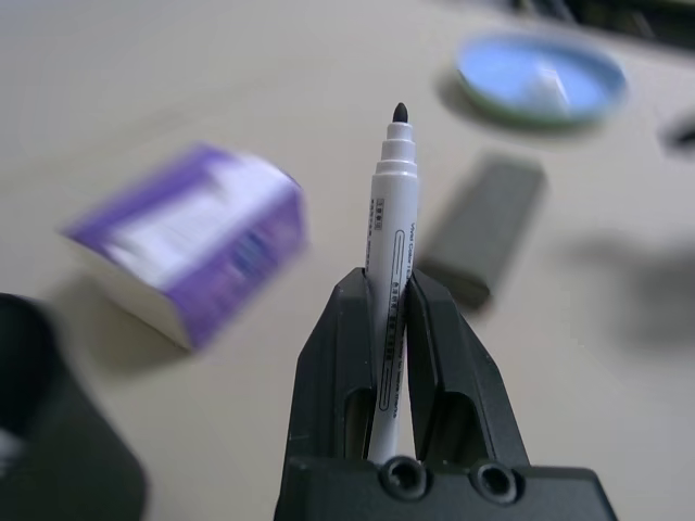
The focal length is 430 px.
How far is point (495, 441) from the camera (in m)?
0.073
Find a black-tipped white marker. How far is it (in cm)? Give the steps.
Location: (388, 262)
Edge pixels: (367, 281), (406, 284)
Apparent size = √((406 - 367)² + (284 - 281)²) = 39 px
True size ≈ 1.1 cm
Depth = focal length × true size / apparent size = 430 × 1.1 / 39 = 12.1 cm
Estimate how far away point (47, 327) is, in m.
0.161
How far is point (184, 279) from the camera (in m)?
0.229
